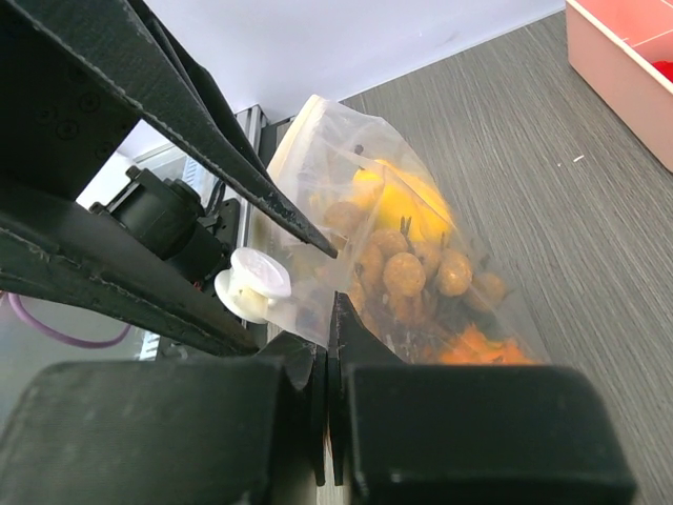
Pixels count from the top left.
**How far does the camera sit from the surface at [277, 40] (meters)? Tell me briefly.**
Roughly 0.595 m from the viewpoint.

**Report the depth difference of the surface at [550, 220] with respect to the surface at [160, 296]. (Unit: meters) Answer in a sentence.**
My estimate is 0.265 m.

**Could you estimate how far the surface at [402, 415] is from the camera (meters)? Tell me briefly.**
Close to 0.031 m.

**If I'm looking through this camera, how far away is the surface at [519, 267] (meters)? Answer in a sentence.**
It's roughly 0.351 m from the lens.

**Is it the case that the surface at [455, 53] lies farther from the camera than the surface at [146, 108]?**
Yes

